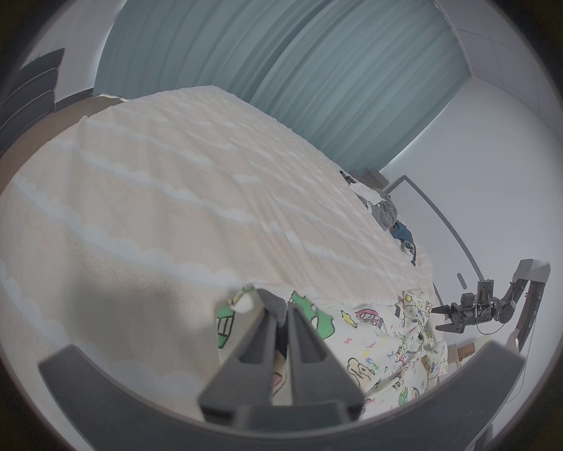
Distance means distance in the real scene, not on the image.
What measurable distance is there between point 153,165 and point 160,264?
12.2 cm

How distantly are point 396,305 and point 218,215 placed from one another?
0.378 meters

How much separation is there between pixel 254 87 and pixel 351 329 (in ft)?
4.754

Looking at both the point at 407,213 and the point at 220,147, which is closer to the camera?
the point at 220,147

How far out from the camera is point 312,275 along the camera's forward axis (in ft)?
0.584

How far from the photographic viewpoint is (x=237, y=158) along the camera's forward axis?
24.5 cm

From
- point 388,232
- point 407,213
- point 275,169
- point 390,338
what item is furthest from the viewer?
point 407,213

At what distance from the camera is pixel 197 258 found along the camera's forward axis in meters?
0.113

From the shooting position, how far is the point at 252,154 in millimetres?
299

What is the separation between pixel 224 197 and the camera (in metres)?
0.173

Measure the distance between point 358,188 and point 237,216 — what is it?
2.577 feet

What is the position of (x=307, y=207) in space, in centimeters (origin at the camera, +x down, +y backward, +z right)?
(-3.5, -28.8, 5.0)

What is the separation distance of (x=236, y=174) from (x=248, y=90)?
123.1 cm

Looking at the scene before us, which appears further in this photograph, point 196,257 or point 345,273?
point 345,273

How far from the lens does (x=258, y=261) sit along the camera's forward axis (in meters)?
0.147

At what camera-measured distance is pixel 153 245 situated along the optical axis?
3.74 inches

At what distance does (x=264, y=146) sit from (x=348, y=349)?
1.398 ft

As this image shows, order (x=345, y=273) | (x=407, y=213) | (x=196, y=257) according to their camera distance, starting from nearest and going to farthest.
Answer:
1. (x=196, y=257)
2. (x=345, y=273)
3. (x=407, y=213)

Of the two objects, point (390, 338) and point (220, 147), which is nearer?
point (390, 338)

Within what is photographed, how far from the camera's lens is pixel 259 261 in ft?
0.486

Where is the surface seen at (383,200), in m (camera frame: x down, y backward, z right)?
(-0.133, -0.714, 0.550)

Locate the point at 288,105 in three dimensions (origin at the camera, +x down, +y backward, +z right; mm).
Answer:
(-1005, -1067, 62)

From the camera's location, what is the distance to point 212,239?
0.432 ft
